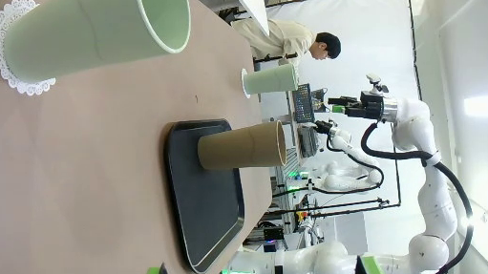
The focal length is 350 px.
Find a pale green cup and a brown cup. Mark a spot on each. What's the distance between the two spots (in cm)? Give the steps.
Pale green cup: pixel (125, 13), depth ≈ 19.8 cm
Brown cup: pixel (257, 145), depth ≈ 60.2 cm
Offset across the image ≈ 10.7 cm
Depth offset = 60.2 - 19.8 = 40.4 cm
Straight-line distance = sqrt(offset across the image^2 + depth offset^2) = sqrt(10.7^2 + 40.4^2) = 41.8 cm
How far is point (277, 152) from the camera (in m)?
0.601
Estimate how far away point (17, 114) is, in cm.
25.0
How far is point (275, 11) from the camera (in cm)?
345.1
